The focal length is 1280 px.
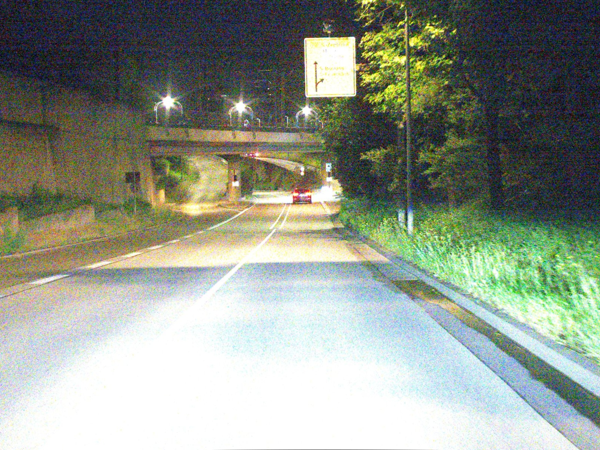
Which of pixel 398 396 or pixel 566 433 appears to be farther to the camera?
pixel 398 396

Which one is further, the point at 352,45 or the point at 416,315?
the point at 352,45

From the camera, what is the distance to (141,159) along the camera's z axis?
7862cm

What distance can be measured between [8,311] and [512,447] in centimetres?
1122

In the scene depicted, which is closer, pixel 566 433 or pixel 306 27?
pixel 566 433

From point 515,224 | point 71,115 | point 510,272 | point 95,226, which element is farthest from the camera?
point 71,115

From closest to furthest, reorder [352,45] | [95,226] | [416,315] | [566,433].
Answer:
[566,433] → [416,315] → [352,45] → [95,226]

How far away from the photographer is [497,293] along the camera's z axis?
646 inches

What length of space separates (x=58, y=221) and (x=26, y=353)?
37361 millimetres

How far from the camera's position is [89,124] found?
2579 inches

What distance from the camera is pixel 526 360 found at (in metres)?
12.5

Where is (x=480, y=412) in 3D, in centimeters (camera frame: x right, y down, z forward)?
(133, 137, 944)

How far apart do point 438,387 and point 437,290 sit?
11384mm

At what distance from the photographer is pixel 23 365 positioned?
1198cm

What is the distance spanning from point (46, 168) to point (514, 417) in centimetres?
4895

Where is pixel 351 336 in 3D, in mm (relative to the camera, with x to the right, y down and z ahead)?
(582, 1262, 14622)

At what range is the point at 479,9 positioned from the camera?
656 inches

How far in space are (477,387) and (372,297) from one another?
10.1m

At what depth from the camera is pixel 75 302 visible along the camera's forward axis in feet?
63.7

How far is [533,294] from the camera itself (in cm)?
1611

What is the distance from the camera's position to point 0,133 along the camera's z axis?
49.2 metres

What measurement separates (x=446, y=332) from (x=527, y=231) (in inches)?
420

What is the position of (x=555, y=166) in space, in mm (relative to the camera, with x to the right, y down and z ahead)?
(6811, -1543, 34182)
